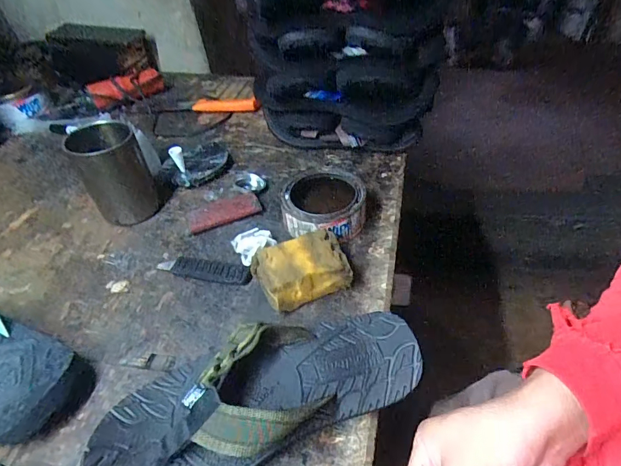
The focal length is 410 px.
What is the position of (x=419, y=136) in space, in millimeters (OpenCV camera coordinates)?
(166, -147, 603)

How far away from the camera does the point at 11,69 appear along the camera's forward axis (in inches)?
31.08

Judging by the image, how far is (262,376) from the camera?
0.346 m

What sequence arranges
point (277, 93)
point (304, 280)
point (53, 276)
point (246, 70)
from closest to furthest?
1. point (304, 280)
2. point (53, 276)
3. point (277, 93)
4. point (246, 70)

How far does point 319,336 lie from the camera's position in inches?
14.57

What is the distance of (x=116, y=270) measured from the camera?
499 millimetres

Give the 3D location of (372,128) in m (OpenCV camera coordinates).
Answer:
(0.092, -0.154, 0.592)

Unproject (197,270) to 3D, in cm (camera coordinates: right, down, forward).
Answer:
(-12.7, 4.2, 47.7)

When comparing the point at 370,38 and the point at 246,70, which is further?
the point at 246,70

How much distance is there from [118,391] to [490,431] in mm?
320

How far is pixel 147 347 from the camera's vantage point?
0.419 m

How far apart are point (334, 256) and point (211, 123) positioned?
1.444ft

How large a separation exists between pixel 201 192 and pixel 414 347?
1.250 ft

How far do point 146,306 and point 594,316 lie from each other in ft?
1.397

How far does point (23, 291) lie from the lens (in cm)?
49.0

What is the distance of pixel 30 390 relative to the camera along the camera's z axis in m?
0.372

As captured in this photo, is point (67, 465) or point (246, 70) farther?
point (246, 70)

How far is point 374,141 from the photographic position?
1.973 ft

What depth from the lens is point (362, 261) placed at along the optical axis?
0.470 m

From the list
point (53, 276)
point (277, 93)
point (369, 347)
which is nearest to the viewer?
point (369, 347)

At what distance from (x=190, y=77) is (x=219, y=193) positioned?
17.27 inches

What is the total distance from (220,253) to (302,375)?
0.213 metres
